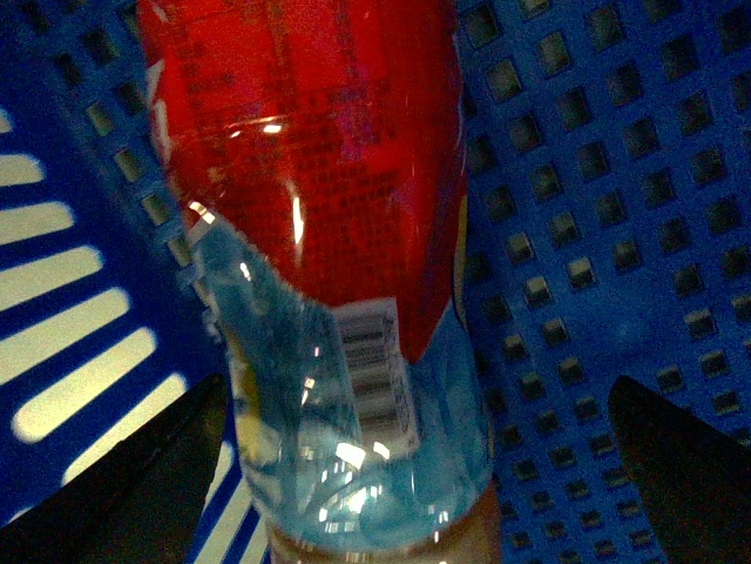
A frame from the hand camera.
Query: In normalised coordinates running from -1 at the right edge to +1 at the left edge, is the blue basket near column 587, row 176's horizontal coordinate positive or negative?
a) negative
b) positive
Result: a)
Query: To keep the part of the blue basket near column 587, row 176 in the shot while discarding one half, right or left, which half goes?
a) right
b) left
Result: b)
